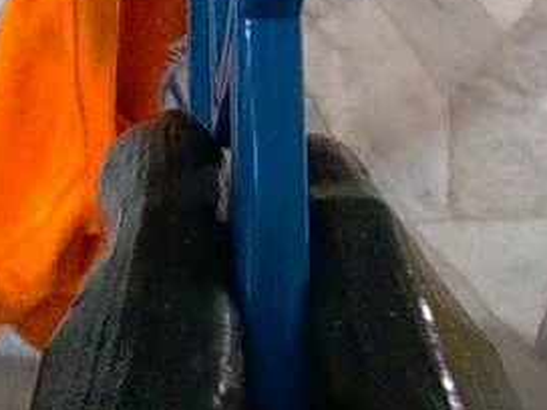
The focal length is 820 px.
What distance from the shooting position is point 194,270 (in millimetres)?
63

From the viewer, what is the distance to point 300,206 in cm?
6.6

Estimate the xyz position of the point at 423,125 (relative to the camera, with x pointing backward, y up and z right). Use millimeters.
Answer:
(-953, 92, 171)

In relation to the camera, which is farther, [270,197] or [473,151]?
[473,151]

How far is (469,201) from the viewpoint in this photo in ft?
3.03

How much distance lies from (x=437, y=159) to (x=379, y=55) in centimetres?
14.7

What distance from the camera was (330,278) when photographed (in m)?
0.07

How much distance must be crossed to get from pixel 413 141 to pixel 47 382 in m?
0.90

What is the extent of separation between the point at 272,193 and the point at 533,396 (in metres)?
0.85

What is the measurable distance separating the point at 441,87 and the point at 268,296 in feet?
3.11

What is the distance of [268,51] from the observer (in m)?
0.07

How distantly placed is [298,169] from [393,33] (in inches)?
38.08

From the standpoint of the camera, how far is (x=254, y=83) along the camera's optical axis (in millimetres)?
68

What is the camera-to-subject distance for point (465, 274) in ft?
2.92

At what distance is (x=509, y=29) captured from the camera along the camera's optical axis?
103.4 cm

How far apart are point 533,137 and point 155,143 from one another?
0.95 m

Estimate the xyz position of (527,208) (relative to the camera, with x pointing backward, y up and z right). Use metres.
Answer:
(-0.934, -0.002, 0.279)

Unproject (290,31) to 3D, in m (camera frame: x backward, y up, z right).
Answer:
(-0.070, 0.015, 0.001)

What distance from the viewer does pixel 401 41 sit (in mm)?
997
